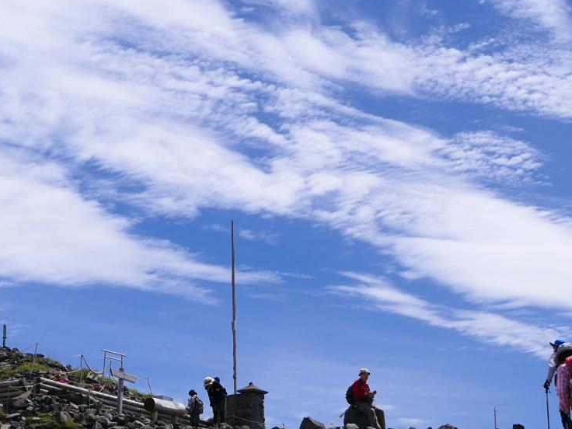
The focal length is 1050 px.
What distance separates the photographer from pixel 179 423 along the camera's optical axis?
104 feet

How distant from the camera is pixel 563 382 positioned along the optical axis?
645 inches

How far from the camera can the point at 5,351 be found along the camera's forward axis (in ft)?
187

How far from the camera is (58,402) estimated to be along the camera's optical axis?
34.8 meters

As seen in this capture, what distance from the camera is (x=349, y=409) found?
2975 cm

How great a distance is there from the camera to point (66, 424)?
28990 mm

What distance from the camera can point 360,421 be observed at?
1160 inches

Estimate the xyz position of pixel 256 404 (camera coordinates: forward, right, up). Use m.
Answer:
(32.89, -0.96, -6.01)

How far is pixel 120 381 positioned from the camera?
119 feet

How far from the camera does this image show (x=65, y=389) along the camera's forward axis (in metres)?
36.7
